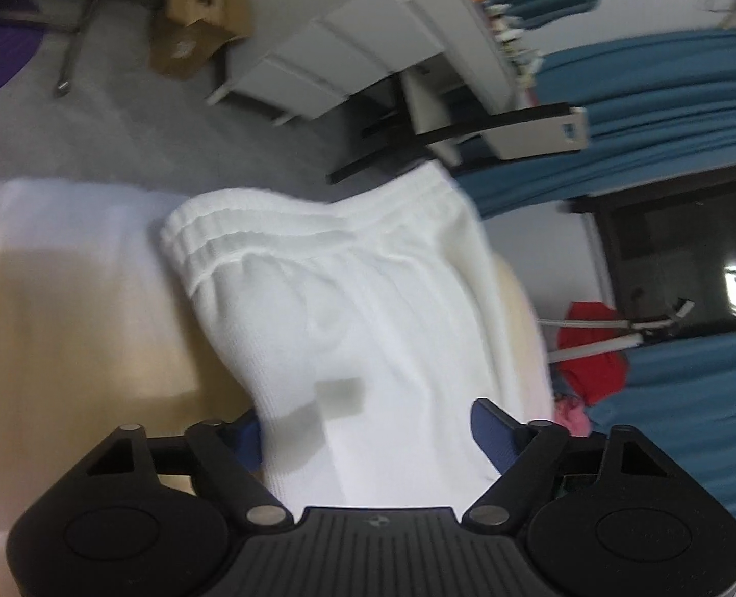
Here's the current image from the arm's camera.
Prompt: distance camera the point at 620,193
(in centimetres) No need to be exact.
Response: 155 cm.

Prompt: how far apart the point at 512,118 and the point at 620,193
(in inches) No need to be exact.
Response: 38 in.

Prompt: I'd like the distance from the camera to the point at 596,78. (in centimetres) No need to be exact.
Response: 139 cm.

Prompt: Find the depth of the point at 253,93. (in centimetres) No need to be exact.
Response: 97 cm.

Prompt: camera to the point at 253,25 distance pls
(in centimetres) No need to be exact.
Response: 85 cm.

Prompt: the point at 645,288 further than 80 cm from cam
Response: Yes.

